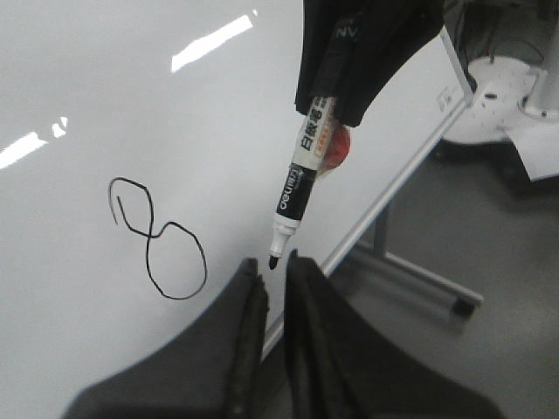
Question: which is nearer, pixel (257,344) or pixel (172,72)
Answer: Checking pixel (257,344) against pixel (172,72), the one with less depth is pixel (257,344).

Question: I need the actual distance from pixel (423,127) to pixel (12,209), not the on-screen one.
Answer: Measured point to point, pixel (423,127) and pixel (12,209) are 57.8 cm apart.

Question: Verify: pixel (336,213) has smaller depth from the camera than pixel (184,214). Return a boolean.
Answer: False

Question: Compute the depth of pixel (319,318) in camera coordinates.
Answer: Relative to the camera, pixel (319,318) sits at a depth of 8.9 cm.

Question: What distance separates pixel (319,318) from pixel (257,344)?
Answer: The distance from pixel (319,318) to pixel (257,344) is 1.4 cm.

Question: Which one is closer to the lens, pixel (423,127) or pixel (12,209), in this image?
Answer: Looking at pixel (423,127) and pixel (12,209), what sits nearer the lens is pixel (12,209).

Question: What is the true 3D distance from pixel (336,213) to pixel (184,214)?
Answer: The straight-line distance between pixel (336,213) and pixel (184,214) is 21.5 cm.

